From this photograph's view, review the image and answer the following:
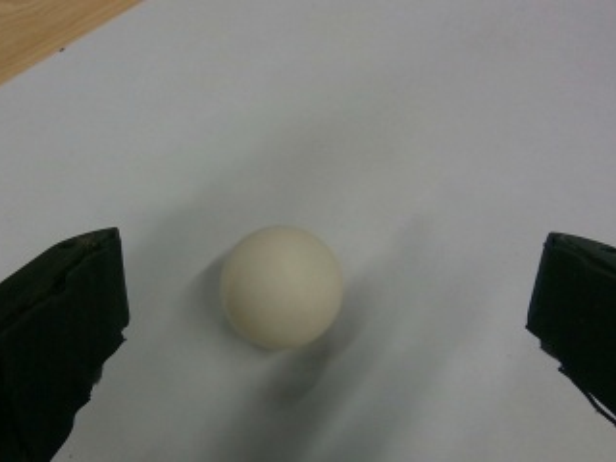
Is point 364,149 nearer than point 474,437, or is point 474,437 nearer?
point 474,437

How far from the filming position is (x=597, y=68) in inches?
8.72

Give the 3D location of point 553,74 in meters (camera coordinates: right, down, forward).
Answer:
(0.125, -0.080, 0.218)

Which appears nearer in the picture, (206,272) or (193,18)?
(206,272)

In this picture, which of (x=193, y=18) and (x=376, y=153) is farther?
(x=193, y=18)

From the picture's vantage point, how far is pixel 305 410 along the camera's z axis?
0.14m

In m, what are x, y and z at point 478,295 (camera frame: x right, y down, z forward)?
(0.065, 0.025, 0.164)

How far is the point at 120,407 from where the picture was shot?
137mm

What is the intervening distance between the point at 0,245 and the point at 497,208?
0.667ft

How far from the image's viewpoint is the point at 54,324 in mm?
65

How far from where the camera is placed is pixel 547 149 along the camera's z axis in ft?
0.65

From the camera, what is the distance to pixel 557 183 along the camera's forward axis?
0.19 metres

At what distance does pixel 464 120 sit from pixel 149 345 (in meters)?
0.17

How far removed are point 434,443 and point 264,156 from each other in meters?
0.13

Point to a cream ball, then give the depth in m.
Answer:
[282,285], 0.123 m

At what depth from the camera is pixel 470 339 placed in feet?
0.51

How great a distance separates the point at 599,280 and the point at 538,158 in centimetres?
13.8

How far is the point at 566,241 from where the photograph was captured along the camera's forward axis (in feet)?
0.27
